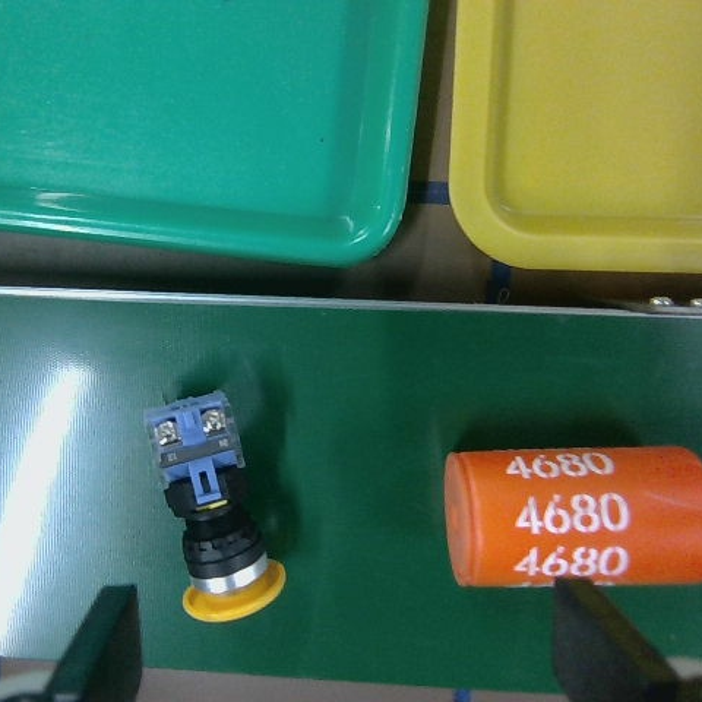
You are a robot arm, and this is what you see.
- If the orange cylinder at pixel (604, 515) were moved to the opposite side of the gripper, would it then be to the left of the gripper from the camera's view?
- yes
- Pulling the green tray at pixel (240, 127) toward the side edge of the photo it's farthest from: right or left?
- right
